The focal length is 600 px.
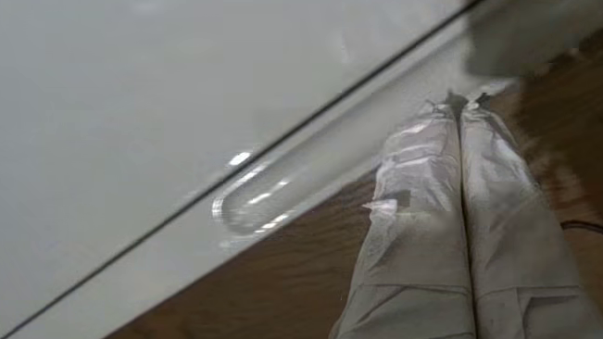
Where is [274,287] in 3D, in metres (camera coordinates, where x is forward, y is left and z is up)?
(0.966, 0.037, -0.187)

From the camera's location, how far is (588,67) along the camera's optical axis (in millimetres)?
653

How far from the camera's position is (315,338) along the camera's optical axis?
95.6cm

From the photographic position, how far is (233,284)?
3.298ft

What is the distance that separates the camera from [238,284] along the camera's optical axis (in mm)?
1001

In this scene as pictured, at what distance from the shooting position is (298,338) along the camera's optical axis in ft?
3.187

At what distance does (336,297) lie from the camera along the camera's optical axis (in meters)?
0.912

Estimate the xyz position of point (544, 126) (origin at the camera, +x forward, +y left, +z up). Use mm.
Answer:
(696, -298, 52)

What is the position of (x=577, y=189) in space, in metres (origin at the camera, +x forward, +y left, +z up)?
(0.695, -0.342, -0.025)

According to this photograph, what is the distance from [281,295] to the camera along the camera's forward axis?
3.166 feet

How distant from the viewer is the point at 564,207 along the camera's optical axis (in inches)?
27.80

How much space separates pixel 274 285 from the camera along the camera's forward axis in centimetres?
96.6
